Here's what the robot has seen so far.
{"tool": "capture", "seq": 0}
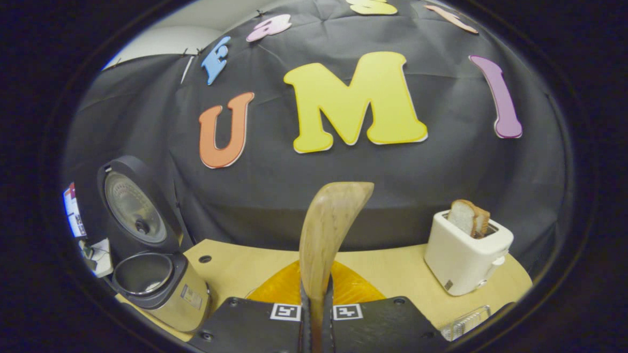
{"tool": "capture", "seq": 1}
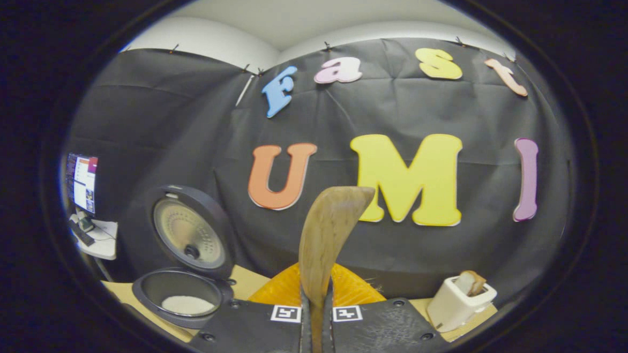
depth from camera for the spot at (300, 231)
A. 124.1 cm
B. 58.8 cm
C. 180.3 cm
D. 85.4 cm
B. 58.8 cm
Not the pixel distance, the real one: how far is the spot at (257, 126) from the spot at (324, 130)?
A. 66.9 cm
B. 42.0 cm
B. 42.0 cm
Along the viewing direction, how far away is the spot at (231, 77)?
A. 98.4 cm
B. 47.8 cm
A. 98.4 cm
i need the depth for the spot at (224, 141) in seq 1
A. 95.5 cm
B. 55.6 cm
A. 95.5 cm
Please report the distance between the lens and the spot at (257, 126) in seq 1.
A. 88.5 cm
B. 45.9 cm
A. 88.5 cm
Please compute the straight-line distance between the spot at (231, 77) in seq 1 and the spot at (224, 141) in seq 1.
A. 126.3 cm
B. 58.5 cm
B. 58.5 cm
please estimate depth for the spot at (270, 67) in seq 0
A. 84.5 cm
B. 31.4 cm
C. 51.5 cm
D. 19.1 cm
C. 51.5 cm
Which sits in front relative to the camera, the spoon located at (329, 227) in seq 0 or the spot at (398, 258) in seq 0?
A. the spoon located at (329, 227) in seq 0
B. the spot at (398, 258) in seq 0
A. the spoon located at (329, 227) in seq 0
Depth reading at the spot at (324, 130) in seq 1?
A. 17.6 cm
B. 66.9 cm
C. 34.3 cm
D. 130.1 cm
B. 66.9 cm
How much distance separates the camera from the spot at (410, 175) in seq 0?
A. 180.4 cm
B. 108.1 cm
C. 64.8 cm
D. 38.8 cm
D. 38.8 cm
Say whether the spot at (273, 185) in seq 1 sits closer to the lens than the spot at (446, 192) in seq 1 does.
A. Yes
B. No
B. No
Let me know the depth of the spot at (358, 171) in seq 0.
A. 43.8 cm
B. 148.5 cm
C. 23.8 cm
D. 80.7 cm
A. 43.8 cm
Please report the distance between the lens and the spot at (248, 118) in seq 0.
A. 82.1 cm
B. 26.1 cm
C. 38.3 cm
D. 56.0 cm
D. 56.0 cm
